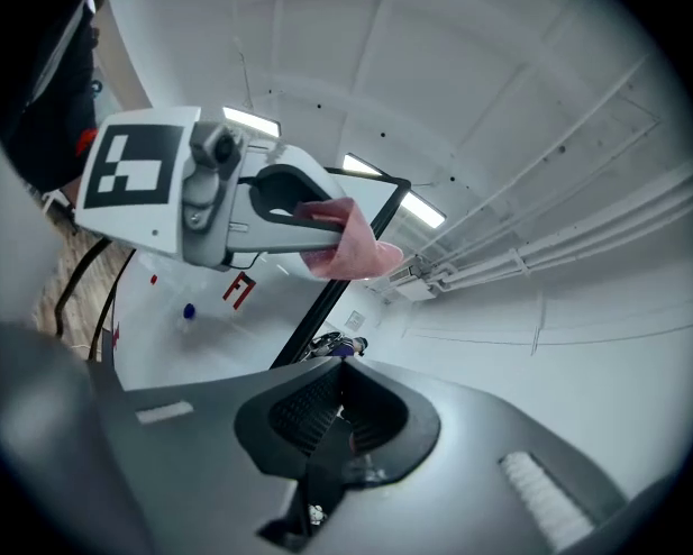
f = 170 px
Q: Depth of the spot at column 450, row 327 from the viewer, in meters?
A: Approximately 2.222 m
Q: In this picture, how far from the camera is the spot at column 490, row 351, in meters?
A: Approximately 1.400 m
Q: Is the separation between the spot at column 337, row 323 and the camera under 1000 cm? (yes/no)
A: Yes
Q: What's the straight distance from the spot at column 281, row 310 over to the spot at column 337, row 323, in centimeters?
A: Approximately 450.9 cm
